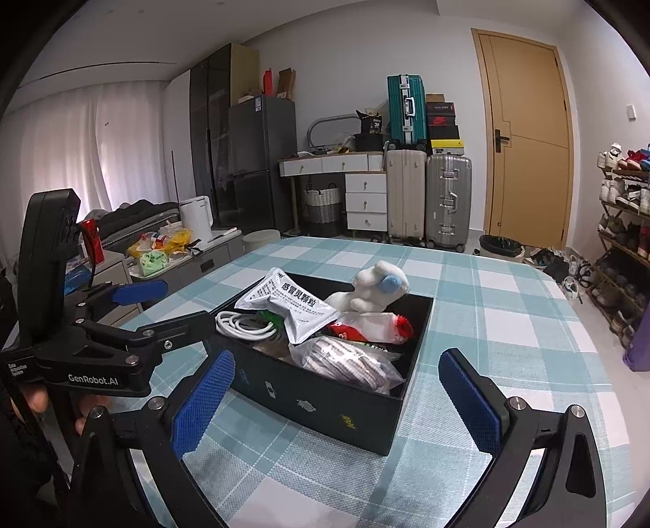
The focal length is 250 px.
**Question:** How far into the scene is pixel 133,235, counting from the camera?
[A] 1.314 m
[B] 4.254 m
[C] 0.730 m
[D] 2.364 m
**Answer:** A

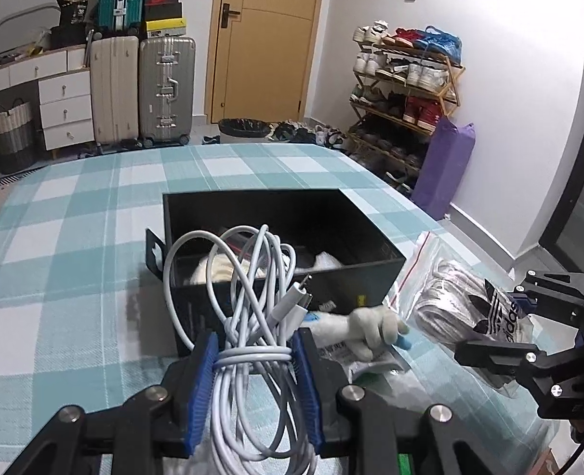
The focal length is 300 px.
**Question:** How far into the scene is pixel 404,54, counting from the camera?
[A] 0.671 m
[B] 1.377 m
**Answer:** B

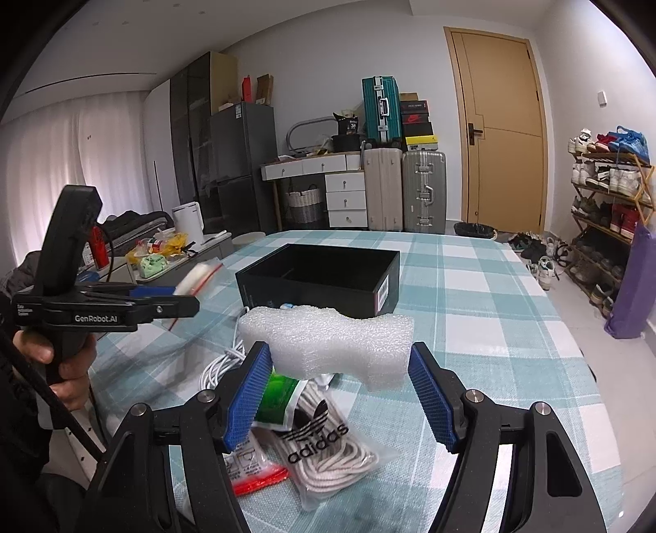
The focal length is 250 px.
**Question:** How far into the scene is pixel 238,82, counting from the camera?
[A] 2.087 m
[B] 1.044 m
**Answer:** A

